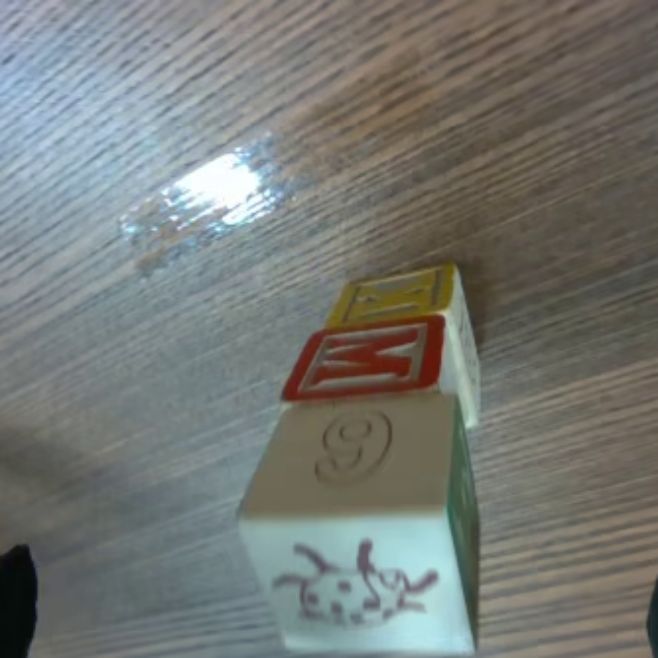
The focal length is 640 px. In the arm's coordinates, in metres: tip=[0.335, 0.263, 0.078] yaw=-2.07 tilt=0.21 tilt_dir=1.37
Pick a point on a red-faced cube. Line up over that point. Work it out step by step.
Red-faced cube: pixel (381, 357)
Where the gripper would land: (341, 587)
Gap right in the picture ~ -0.001 m
Gap up in the picture ~ 0.018 m
Picture right, in the arm's axes = (cos(yaw), sin(yaw)) = (cos(-2.07), sin(-2.07)) = (-0.479, -0.878)
Picture up, in the arm's axes = (-sin(yaw), cos(yaw)) = (0.878, -0.479)
Move = gap right * picture right + gap up * picture up = -0.001 * (-0.479, -0.878) + 0.018 * (0.878, -0.479) = (0.016, -0.008) m
New position = tip + move = (0.335, 0.263) + (0.016, -0.008) = (0.351, 0.255) m
Length of the move = sqrt(0.016**2 + (-0.008)**2) = 0.018 m
Lined up to begin with (within 0.02 m)? 0.018 < 0.02, so yes
